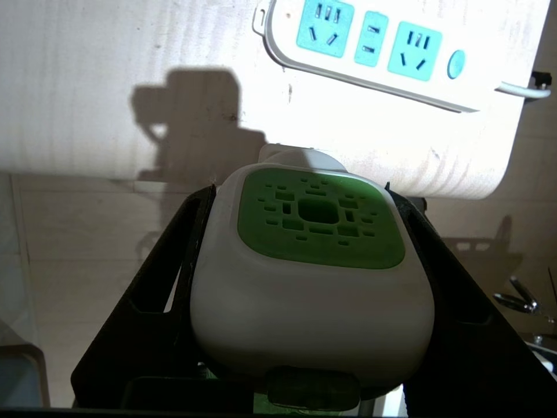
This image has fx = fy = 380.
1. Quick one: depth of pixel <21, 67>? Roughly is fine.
24 cm
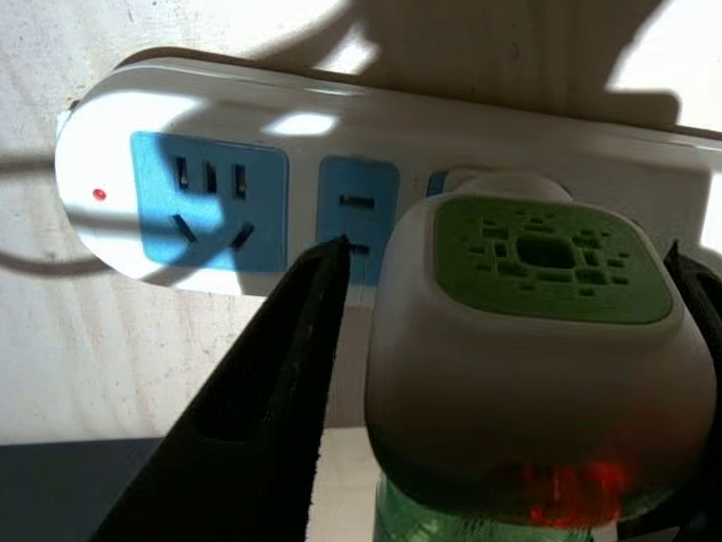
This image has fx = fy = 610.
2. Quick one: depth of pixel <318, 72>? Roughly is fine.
15 cm
